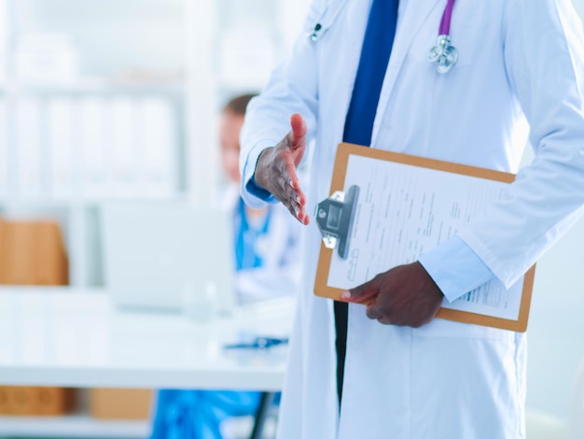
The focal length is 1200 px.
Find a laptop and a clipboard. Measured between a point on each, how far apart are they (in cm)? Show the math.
Laptop: at (168, 255), depth ~ 265.2 cm
Clipboard: at (348, 227), depth ~ 175.3 cm
Difference across the image ~ 36.2 cm
Depth difference = 265.2 - 175.3 = 89.9 cm
Distance = sqrt(difference across the image**2 + depth difference**2) = sqrt(36.2**2 + 89.9**2) = 96.9 cm
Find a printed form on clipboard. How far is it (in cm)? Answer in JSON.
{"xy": [410, 227], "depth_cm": 174.8}
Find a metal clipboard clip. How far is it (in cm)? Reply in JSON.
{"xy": [338, 219], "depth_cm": 174.8}
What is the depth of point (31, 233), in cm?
372.2
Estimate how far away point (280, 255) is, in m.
3.405
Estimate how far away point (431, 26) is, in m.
1.756
